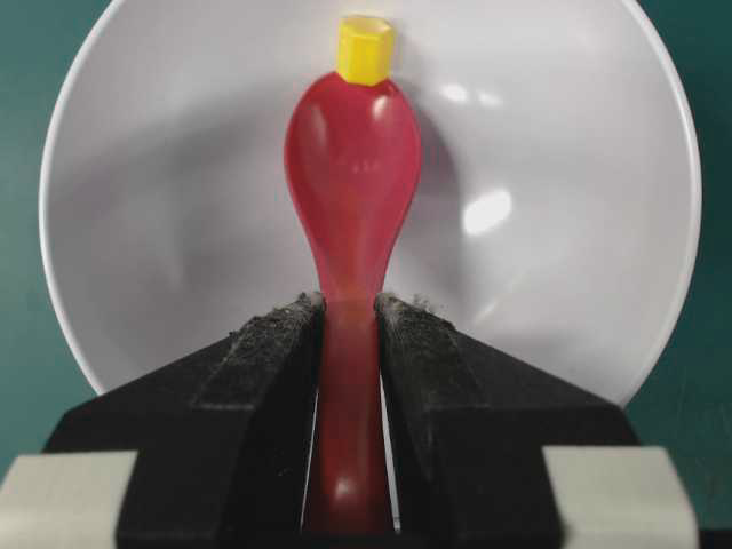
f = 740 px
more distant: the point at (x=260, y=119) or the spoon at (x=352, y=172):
the point at (x=260, y=119)
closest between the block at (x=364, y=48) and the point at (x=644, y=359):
the point at (x=644, y=359)
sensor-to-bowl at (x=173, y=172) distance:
204 millimeters
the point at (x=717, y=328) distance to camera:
214 millimeters
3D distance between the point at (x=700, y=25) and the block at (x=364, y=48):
106 millimeters
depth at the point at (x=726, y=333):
214 millimeters
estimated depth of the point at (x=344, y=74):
193 millimeters
